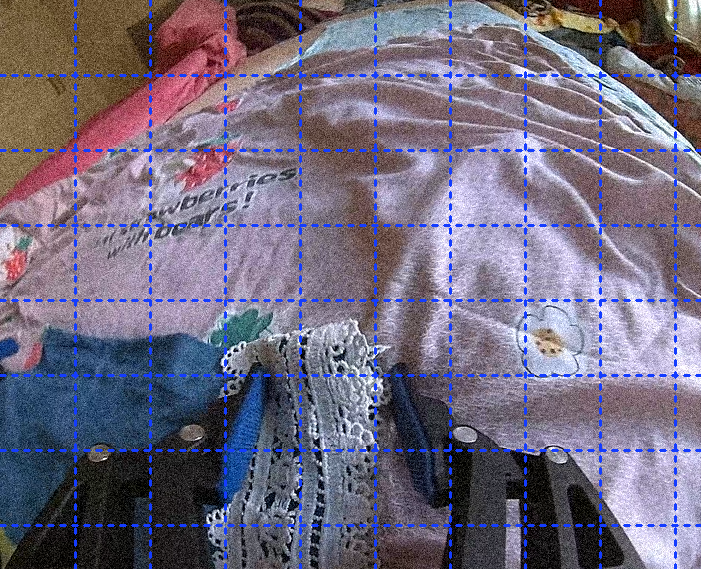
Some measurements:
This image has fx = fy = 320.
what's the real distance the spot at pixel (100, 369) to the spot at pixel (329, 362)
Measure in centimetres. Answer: 15.9 cm
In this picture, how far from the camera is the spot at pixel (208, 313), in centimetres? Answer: 17.0 cm
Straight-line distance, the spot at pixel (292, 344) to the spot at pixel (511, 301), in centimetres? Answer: 8.5 cm
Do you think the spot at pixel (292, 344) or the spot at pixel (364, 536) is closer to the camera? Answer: the spot at pixel (364, 536)
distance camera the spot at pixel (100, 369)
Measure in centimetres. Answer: 15.2 cm
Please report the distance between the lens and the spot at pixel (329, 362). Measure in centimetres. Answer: 10.3 cm
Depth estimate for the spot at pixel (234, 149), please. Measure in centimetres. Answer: 30.4 cm
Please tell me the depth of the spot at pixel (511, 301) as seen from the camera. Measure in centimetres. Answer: 11.6 cm
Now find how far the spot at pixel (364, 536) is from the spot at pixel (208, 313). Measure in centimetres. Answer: 14.0 cm
